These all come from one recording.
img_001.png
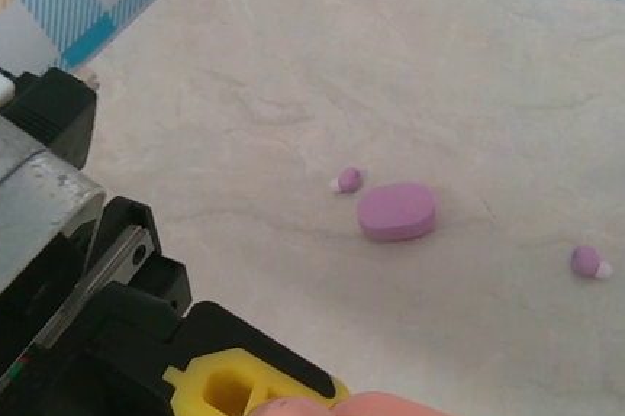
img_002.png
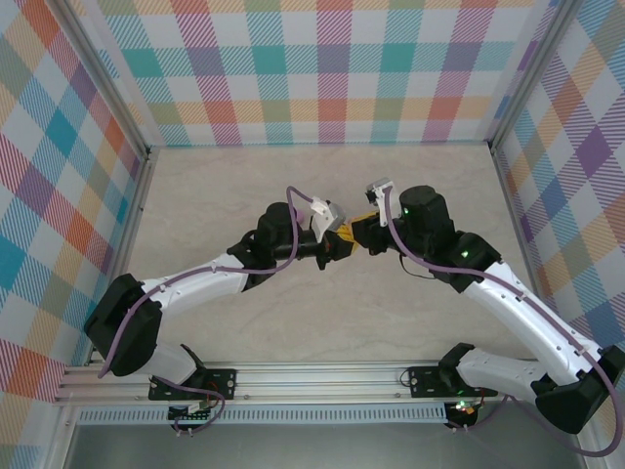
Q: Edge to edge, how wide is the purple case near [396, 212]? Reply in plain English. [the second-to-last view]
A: roughly 60mm
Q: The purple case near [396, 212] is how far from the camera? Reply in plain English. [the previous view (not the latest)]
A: That's 430mm.
